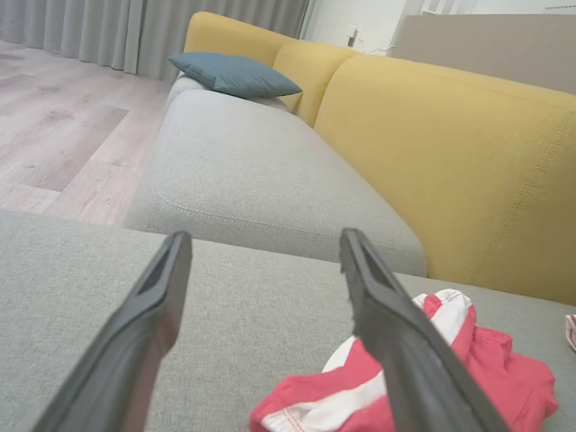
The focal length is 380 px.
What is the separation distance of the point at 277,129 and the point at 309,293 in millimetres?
841

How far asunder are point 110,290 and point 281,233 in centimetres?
35.2

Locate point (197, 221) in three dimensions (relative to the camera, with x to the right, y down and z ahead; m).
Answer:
(-0.144, 0.009, 0.595)

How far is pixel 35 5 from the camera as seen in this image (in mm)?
2950

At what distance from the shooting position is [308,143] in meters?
1.15

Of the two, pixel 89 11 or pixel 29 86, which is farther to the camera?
pixel 89 11

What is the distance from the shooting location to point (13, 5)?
2.91 meters

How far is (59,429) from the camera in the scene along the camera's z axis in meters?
0.05

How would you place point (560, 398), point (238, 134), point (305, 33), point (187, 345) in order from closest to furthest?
point (187, 345)
point (560, 398)
point (238, 134)
point (305, 33)

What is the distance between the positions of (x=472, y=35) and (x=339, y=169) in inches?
30.98

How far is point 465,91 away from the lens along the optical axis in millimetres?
856

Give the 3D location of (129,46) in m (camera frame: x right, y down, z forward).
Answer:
(-1.417, -1.519, 3.249)

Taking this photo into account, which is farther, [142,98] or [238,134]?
[142,98]

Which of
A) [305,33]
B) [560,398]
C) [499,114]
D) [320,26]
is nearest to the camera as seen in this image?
[560,398]

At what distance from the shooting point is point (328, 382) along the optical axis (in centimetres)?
23.3

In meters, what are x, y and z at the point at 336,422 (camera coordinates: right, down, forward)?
(0.025, 0.107, 0.198)

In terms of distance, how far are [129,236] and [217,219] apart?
204 mm

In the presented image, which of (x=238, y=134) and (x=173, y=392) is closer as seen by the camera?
(x=173, y=392)

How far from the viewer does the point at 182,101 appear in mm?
1280

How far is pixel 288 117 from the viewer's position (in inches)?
57.41

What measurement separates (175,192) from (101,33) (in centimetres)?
329.8

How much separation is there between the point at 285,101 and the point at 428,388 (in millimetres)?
1981

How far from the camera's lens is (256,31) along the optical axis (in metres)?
2.67
